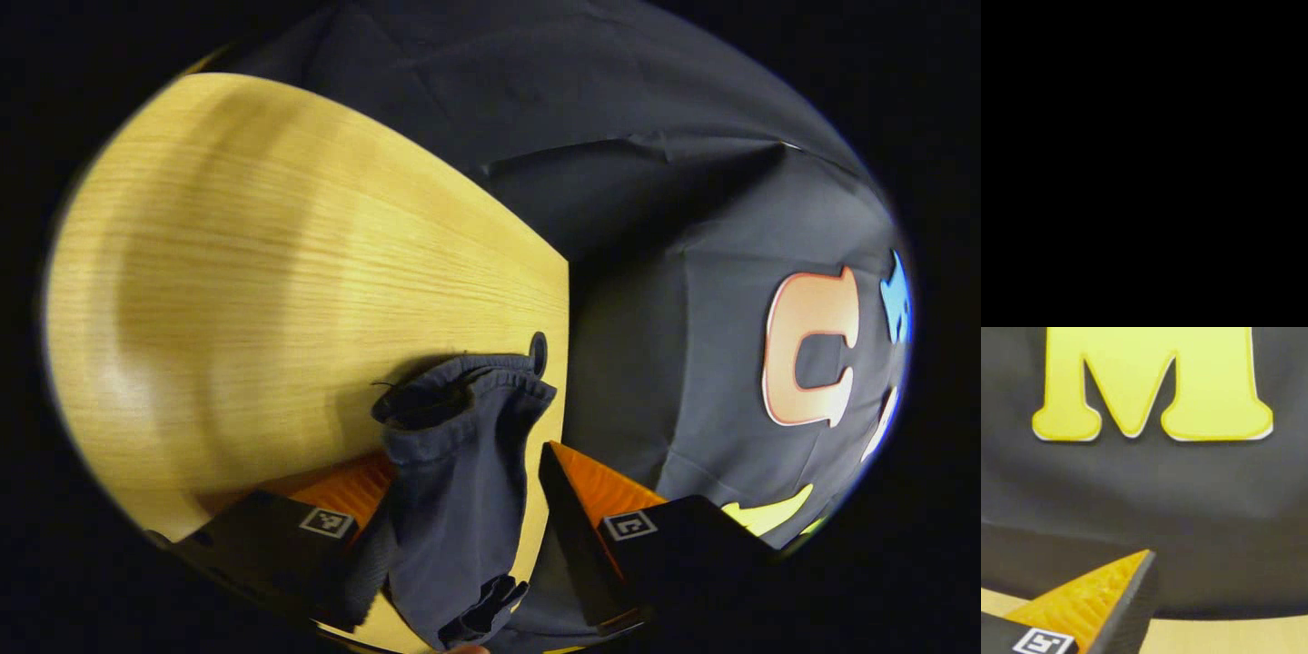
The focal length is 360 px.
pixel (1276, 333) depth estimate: 41.4 cm
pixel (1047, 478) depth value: 55.6 cm
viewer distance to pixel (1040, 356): 52.7 cm
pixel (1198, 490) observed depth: 51.0 cm
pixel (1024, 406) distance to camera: 55.1 cm
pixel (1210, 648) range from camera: 50.6 cm
